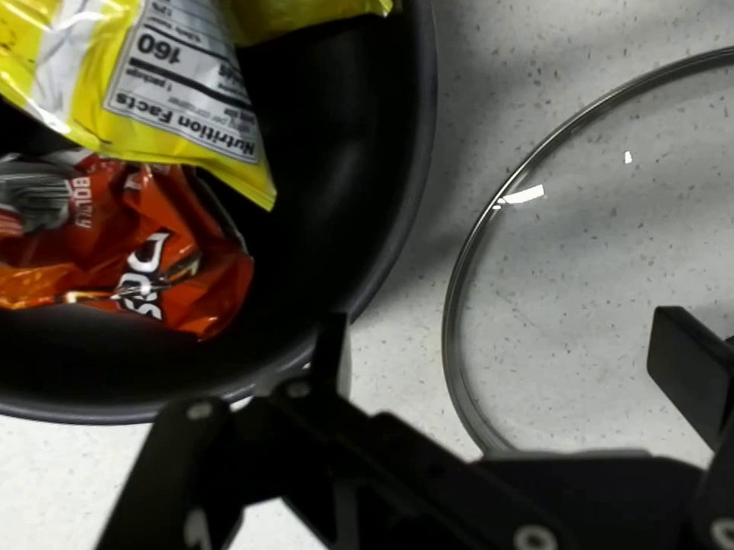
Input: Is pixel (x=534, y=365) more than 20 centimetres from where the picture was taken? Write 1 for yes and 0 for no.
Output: 1
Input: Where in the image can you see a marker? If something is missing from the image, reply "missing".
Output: missing
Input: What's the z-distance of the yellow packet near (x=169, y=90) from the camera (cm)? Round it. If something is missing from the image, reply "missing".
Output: 17
